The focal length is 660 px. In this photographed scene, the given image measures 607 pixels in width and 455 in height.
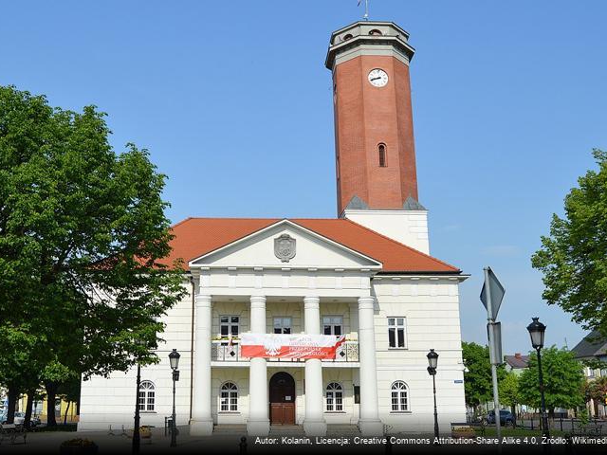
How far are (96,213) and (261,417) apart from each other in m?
15.4

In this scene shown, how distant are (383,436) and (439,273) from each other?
447 inches

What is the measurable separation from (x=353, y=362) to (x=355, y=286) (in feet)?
13.5

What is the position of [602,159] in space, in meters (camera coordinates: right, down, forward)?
(13.04, -2.96, 29.11)

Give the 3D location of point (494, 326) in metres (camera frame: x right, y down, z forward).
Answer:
(3.18, 1.65, 11.06)

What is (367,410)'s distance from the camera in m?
34.2

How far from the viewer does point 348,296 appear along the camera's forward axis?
36.1 m

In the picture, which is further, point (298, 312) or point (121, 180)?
point (298, 312)

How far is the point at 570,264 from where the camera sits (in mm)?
28322

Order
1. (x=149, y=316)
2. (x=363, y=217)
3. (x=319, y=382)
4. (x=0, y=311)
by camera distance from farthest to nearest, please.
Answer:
(x=363, y=217) > (x=319, y=382) > (x=149, y=316) > (x=0, y=311)

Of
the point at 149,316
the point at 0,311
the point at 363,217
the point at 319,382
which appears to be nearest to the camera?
the point at 0,311

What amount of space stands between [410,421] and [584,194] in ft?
53.1

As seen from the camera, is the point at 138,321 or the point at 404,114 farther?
the point at 404,114

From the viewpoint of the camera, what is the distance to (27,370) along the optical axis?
29497 mm

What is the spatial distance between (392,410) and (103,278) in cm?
2076

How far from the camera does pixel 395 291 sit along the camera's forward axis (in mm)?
39103

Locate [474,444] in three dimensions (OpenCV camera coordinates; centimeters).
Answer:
(724, 917, 2806)

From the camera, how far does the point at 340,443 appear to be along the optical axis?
28881 millimetres

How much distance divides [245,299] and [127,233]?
13.7 meters

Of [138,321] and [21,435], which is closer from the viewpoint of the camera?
[138,321]

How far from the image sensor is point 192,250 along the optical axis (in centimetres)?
3937

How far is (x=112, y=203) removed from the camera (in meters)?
22.9

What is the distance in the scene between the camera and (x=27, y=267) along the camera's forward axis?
1923cm
